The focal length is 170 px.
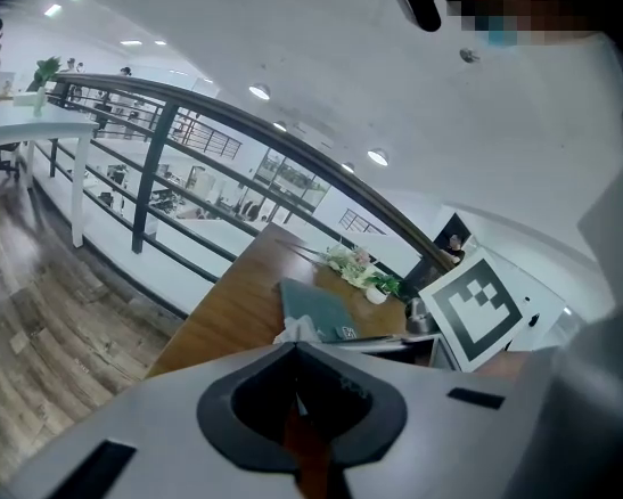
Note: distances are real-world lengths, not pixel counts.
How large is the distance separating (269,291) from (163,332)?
31.01 inches

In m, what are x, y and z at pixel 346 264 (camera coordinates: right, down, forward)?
(0.104, 0.044, 0.502)

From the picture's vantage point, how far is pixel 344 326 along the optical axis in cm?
26.6

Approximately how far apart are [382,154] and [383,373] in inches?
172.42

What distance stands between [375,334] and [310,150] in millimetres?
597

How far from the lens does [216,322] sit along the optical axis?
0.525ft

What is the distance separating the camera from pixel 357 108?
10.626ft

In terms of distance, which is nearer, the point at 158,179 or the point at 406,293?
the point at 158,179

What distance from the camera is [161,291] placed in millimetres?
702

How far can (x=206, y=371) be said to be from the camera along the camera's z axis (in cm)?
5.9

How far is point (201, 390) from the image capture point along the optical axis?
0.152 feet

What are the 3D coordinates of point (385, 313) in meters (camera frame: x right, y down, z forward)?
(0.212, 0.179, 0.454)

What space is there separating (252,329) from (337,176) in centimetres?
58.1

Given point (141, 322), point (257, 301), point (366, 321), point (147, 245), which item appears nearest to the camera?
point (257, 301)

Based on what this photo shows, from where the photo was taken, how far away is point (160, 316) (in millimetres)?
641

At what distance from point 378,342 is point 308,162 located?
23.91 inches

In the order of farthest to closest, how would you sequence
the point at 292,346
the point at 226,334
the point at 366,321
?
the point at 366,321 > the point at 226,334 > the point at 292,346

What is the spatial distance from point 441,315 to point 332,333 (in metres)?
0.17

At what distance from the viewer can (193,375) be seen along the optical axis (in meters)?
0.06

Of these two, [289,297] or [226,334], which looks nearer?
[226,334]

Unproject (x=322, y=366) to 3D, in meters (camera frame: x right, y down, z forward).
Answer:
(0.007, 0.058, 0.076)

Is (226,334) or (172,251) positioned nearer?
(226,334)

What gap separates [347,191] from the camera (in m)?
0.64
